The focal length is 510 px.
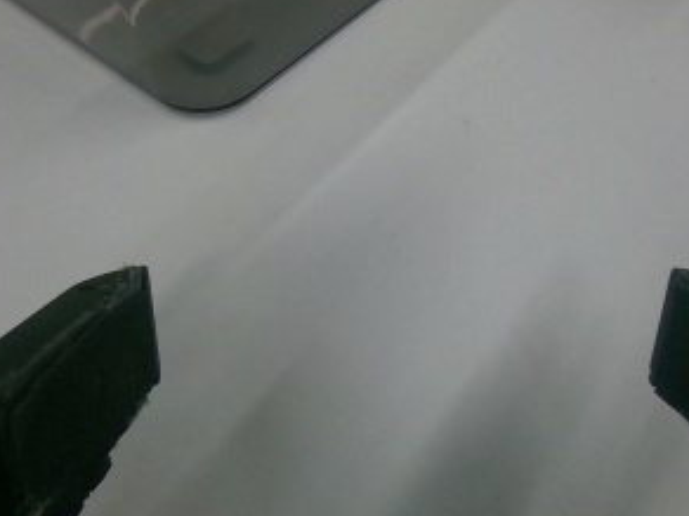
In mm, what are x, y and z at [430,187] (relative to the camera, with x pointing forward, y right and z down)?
(156, 26, -22)

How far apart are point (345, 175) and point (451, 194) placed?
0.033m

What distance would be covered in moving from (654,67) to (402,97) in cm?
9.5

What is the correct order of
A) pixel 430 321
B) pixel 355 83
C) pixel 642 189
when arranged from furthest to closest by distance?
pixel 355 83 > pixel 642 189 > pixel 430 321

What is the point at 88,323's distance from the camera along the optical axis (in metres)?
0.071

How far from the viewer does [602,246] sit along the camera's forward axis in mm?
145

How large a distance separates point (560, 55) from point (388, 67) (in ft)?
0.211

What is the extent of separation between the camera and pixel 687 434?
11.9cm

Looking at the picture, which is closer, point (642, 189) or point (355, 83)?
point (642, 189)

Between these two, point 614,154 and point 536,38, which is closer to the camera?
point 614,154

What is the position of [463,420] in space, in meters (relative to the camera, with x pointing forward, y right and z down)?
(0.122, 0.029, 0.039)

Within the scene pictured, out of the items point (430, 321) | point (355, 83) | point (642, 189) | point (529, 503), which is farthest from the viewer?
point (355, 83)

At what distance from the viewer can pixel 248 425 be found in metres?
0.122

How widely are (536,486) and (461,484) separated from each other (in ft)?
0.056

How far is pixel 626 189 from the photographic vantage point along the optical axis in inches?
6.09

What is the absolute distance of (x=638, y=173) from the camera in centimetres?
15.8

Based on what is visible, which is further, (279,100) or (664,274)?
(279,100)

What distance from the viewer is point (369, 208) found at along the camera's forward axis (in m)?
0.152

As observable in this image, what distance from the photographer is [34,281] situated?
141mm

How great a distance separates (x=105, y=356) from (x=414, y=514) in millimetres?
76

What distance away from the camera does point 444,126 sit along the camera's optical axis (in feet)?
0.551

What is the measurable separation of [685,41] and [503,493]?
0.597 feet

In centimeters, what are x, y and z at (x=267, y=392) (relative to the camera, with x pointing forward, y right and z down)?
(12.6, -1.9, 3.3)
